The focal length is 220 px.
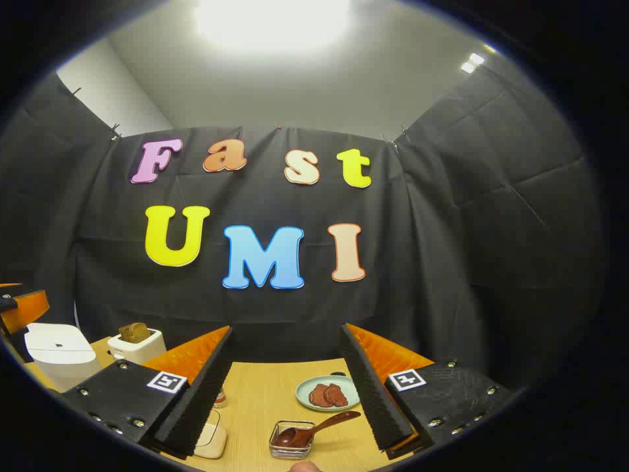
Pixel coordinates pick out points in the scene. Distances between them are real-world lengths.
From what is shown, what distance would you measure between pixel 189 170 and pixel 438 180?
50.68 inches

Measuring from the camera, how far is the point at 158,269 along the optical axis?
77.8cm

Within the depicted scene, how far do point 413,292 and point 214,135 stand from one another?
141.5cm

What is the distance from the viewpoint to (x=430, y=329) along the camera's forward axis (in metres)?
0.72

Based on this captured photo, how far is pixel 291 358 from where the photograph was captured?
32.01 inches

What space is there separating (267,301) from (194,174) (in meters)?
0.81

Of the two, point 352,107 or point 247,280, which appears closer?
point 247,280

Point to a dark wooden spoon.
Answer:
[317, 427]

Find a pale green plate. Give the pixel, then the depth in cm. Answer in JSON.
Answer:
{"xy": [327, 393], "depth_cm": 45.2}

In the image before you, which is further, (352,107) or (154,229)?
(352,107)

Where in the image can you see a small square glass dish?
(292, 452)

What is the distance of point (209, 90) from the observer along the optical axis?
1659 mm

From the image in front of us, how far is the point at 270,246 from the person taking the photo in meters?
0.94

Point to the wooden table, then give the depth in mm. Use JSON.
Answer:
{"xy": [259, 393], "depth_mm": 461}

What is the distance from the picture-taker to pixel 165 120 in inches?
74.63

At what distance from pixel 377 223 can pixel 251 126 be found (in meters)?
0.99

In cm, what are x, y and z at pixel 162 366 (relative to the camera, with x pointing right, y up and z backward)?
(-7.7, -7.9, -6.9)

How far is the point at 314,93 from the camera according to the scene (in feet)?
6.10

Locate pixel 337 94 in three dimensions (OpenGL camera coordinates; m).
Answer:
(0.328, 1.781, -1.860)

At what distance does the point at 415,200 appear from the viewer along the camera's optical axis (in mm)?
1019

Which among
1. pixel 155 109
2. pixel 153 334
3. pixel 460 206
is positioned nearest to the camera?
pixel 153 334
